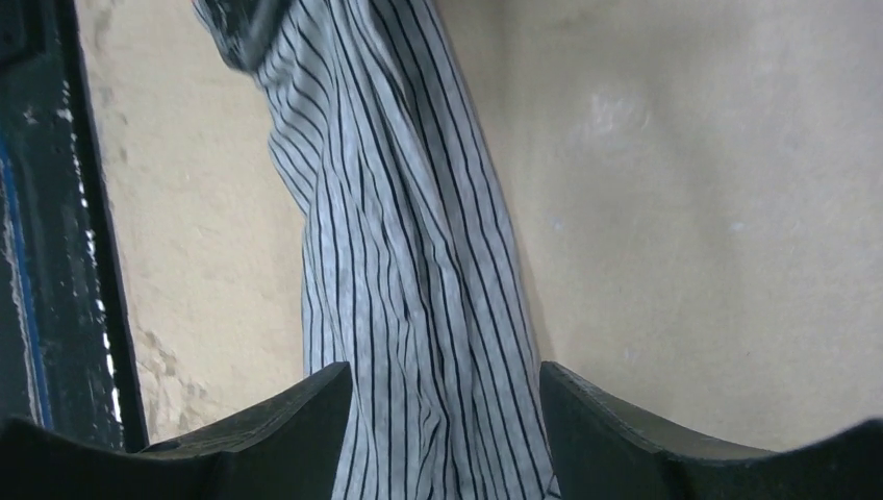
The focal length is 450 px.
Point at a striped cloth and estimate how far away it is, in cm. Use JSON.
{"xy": [414, 311], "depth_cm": 16.6}
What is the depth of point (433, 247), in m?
0.165
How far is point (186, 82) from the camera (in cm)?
22.7
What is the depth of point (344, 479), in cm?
18.4
